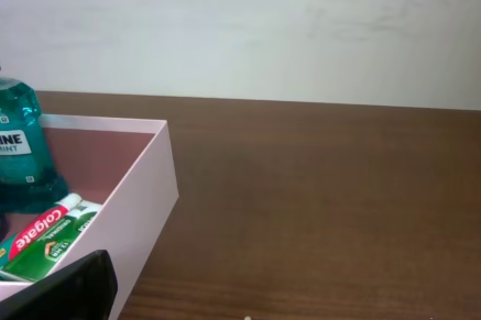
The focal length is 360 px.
Tell me whether the toothpaste tube located at <29, 267> sits left of the fingers. Return JSON.
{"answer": true}
What is the projected distance from the fingertips to the toothpaste tube located at <29, 267> along the approach direction, in inches? Return JSON.
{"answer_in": 5.1}
